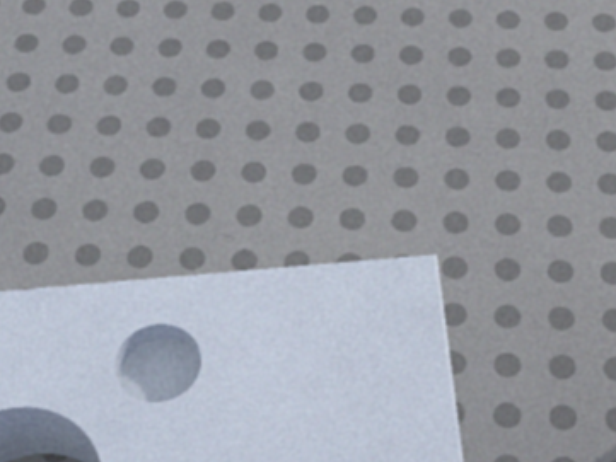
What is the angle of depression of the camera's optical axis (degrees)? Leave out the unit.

59

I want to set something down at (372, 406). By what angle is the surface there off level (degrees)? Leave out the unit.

0

